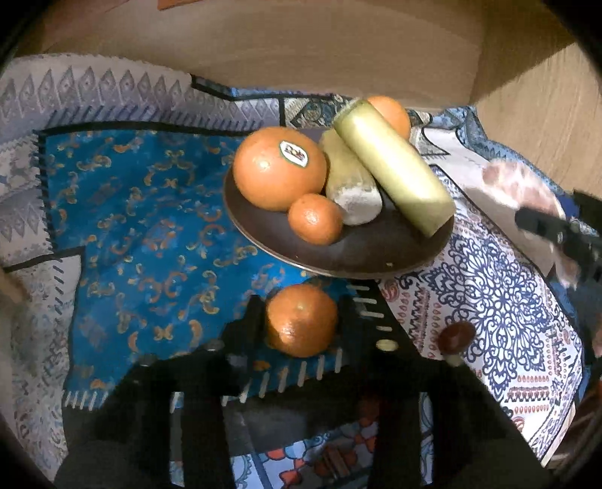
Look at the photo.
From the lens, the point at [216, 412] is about 48 mm away.
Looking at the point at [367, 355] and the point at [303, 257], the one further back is the point at [303, 257].
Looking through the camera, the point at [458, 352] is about 97 mm away.
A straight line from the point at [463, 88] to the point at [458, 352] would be 455 mm long.
